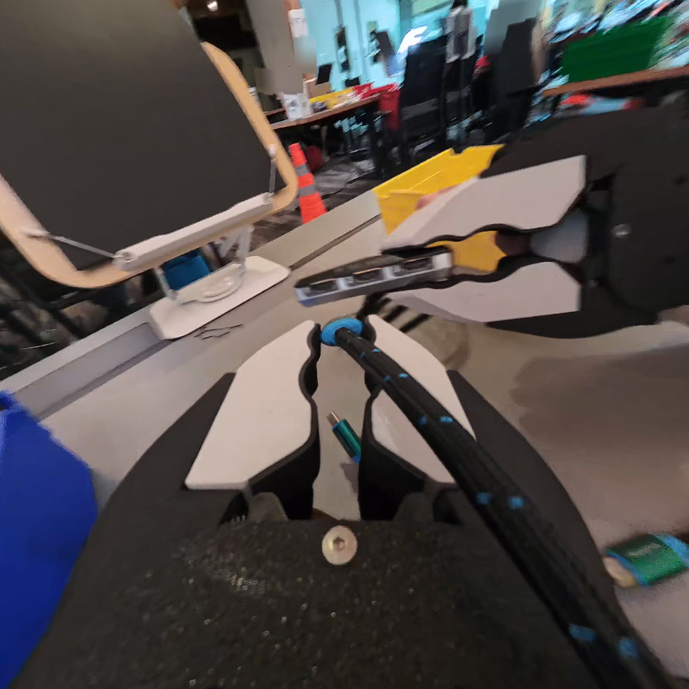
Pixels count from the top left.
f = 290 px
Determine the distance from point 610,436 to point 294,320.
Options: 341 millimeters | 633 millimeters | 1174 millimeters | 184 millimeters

341 millimeters

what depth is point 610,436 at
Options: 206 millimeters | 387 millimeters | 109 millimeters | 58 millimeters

206 millimeters

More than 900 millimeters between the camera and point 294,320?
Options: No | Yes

No

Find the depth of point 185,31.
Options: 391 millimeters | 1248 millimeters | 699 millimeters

391 millimeters

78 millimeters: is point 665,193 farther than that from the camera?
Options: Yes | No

Yes

